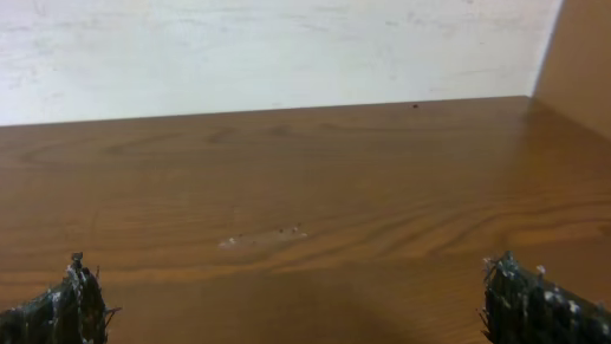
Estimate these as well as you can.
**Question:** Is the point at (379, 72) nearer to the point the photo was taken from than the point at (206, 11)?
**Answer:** no

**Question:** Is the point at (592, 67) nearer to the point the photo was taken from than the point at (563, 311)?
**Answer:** no

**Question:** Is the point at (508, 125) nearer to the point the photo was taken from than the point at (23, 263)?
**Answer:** no

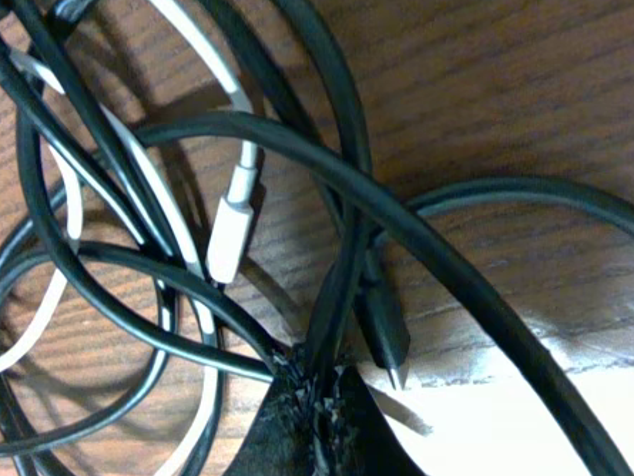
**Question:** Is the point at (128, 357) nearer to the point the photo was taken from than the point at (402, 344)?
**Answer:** no

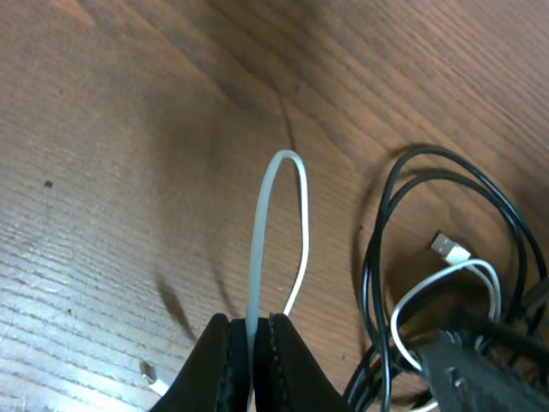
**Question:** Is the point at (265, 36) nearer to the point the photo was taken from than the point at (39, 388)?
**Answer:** no

